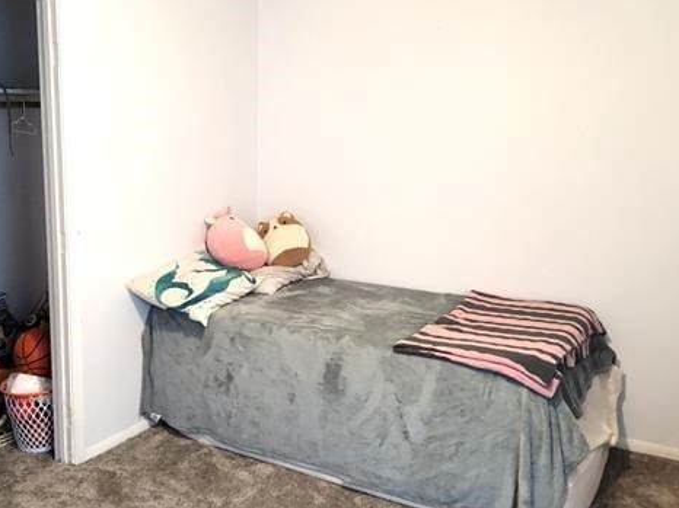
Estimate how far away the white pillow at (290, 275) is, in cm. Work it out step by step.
Edges: (252, 290), (327, 266)
Physical size ≈ 38.5 cm
Apparent size = √((327 - 252)² + (290 - 266)²) = 79 px
Focal length ≈ 750 px
Distance = focal length × physical size / apparent size = 750 × 38.5 / 79 = 365.5 cm
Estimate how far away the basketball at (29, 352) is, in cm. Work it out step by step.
Edges: (42, 321), (42, 377)
Physical size ≈ 25.2 cm
Apparent size = 377 - 321 = 56 px
Distance = focal length × physical size / apparent size = 750 × 25.2 / 56 = 337.5 cm
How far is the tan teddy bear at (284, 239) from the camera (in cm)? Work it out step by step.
Edges: (285, 211), (285, 266)
Physical size ≈ 28.1 cm
Apparent size = 266 - 211 = 55 px
Distance = focal length × physical size / apparent size = 750 × 28.1 / 55 = 383.2 cm
